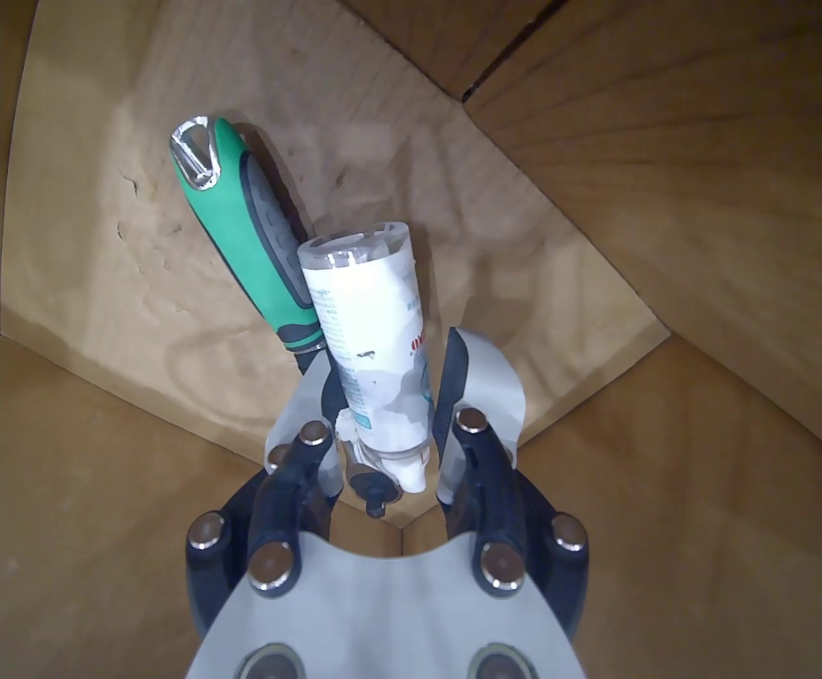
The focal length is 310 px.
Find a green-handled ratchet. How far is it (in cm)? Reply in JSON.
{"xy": [229, 194], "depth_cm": 10.1}
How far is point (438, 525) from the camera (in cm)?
21.0
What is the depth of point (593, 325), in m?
0.155
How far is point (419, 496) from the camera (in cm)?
21.7
